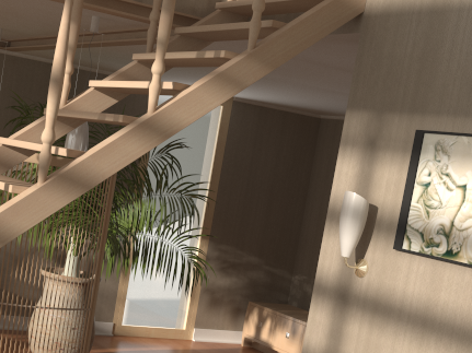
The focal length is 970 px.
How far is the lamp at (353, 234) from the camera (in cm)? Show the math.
Endpoints: (357, 193), (355, 274)
Actual size ≈ 33.8 cm
Apparent size = sqrt((357 - 355)^2 + (274 - 193)^2) = 81 px
Depth = focal length * actual size / apparent size = 970 * 33.8 / 81 = 404.8 cm
